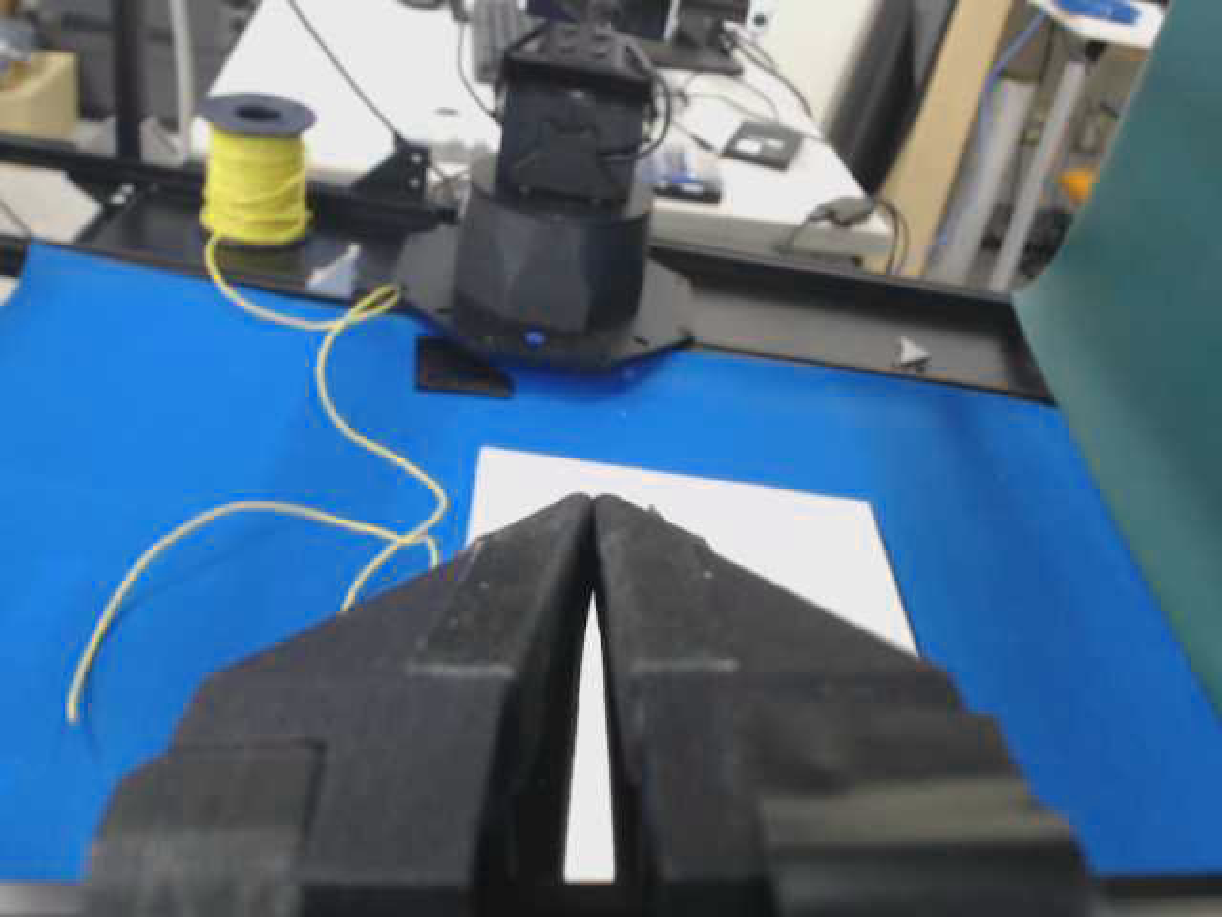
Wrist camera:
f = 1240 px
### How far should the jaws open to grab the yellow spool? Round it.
about 7 cm

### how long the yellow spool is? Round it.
about 11 cm

